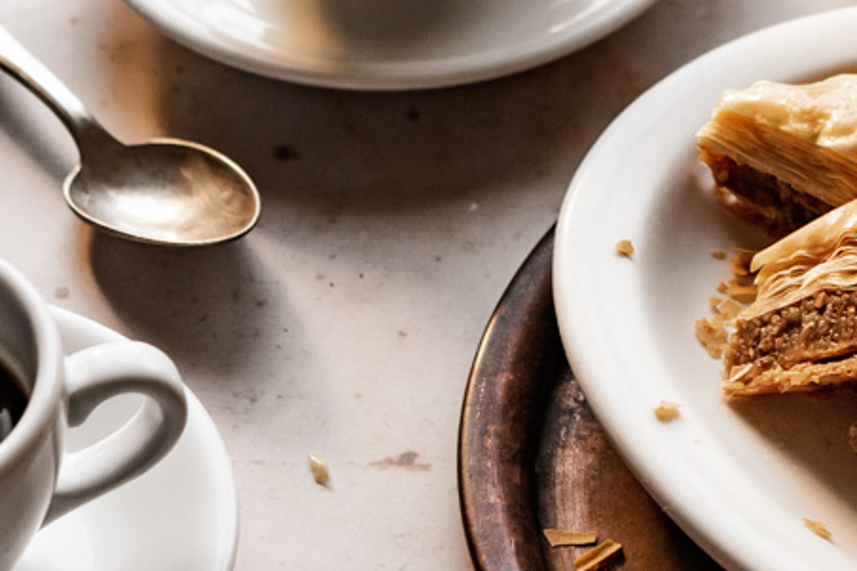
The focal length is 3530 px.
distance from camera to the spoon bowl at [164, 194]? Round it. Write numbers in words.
Sixty-six centimetres.
